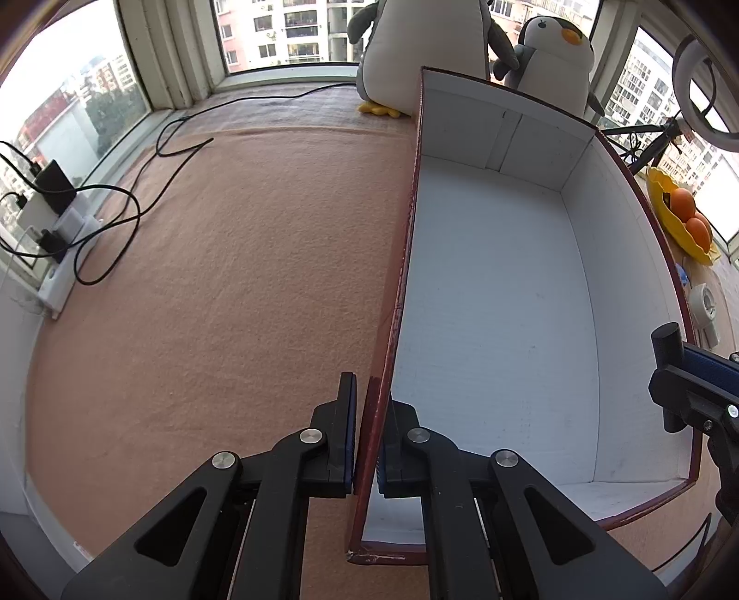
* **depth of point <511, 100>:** 0.183 m
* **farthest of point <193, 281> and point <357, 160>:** point <357, 160>
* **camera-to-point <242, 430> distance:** 0.158 m
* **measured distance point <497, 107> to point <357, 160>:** 0.152 m
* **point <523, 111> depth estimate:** 0.189 m
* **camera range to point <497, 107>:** 0.194 m
